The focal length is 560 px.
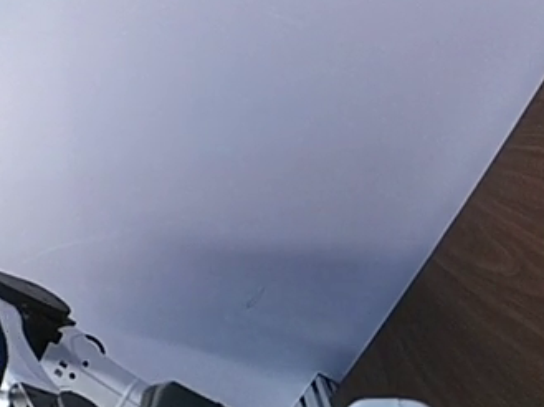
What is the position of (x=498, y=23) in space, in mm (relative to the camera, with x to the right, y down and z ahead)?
(298, -244, 684)

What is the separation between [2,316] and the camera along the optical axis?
17.33 inches

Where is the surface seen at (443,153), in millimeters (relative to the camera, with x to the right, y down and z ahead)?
(222, -67, 704)

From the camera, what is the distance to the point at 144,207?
685mm

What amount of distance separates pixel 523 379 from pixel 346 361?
0.359m

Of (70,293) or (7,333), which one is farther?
(70,293)

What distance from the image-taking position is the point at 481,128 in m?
0.704

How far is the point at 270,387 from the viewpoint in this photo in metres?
0.747

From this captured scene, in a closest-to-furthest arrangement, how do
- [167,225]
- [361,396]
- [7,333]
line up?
[7,333] → [361,396] → [167,225]

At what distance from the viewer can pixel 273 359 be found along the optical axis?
738mm

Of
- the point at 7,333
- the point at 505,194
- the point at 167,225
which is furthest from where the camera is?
the point at 167,225

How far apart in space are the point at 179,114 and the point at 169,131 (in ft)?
0.076

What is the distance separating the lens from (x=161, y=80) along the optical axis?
658 millimetres

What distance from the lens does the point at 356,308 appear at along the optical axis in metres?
0.730

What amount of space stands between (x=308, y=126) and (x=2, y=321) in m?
0.418

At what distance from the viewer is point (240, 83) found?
26.27 inches

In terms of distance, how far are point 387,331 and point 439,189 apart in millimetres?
197

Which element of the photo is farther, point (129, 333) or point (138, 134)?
point (129, 333)

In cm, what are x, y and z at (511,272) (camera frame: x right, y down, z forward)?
(23.2, 6.6, 50.8)

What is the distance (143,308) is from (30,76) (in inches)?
12.83

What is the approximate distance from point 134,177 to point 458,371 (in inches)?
17.07

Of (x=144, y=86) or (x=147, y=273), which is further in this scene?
(x=147, y=273)

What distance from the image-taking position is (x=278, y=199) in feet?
2.286
